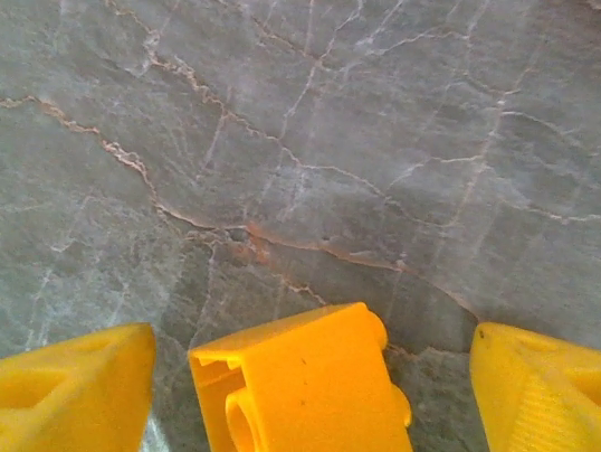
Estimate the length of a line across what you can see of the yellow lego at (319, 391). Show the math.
Actual size ≈ 4.1 cm
Endpoints: (206, 420), (389, 374)
Size in the image = sqrt((389 - 206)^2 + (420 - 374)^2) = 189 px
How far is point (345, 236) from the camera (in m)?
0.104
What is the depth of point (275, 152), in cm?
10.9
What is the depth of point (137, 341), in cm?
8.4
